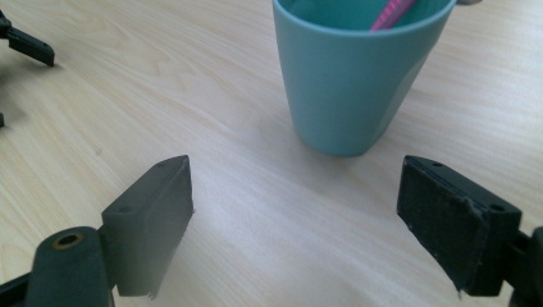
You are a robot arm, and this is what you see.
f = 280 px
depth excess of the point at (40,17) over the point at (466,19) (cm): 9.5
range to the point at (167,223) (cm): 7.7
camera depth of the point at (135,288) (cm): 6.8
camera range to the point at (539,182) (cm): 17.5
